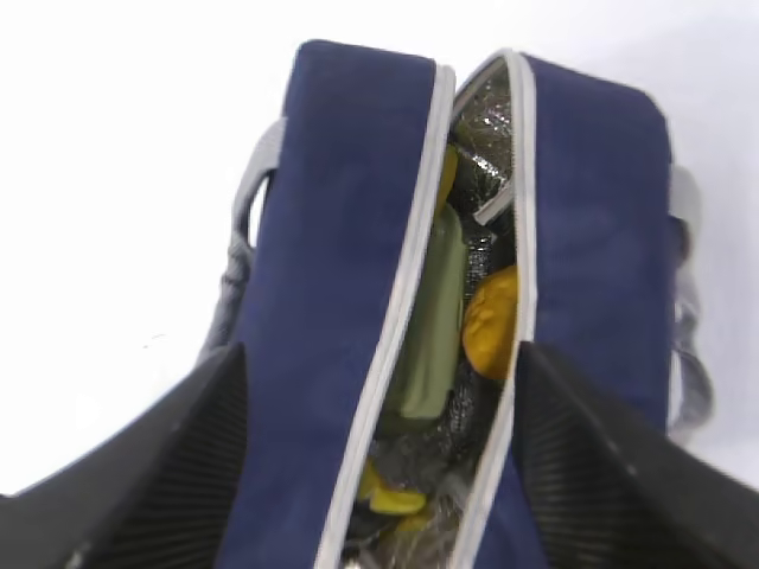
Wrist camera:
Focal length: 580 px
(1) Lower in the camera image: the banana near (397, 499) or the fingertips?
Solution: The banana near (397, 499)
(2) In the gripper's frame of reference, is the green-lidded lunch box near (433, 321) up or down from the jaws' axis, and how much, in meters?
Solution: 0.093 meters down
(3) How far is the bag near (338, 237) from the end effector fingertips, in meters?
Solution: 0.089 meters
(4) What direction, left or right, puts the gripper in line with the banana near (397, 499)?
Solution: Right
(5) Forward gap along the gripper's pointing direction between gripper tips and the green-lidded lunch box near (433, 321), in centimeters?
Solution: 18.5 centimeters
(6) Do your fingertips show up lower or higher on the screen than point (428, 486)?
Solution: Higher
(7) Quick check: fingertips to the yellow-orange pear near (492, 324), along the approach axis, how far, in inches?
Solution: 7.2 inches
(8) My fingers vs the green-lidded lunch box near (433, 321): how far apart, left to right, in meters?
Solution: 0.035 meters to the right
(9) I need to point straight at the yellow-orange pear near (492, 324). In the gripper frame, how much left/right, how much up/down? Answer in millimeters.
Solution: 68 millimeters to the right, then 93 millimeters down
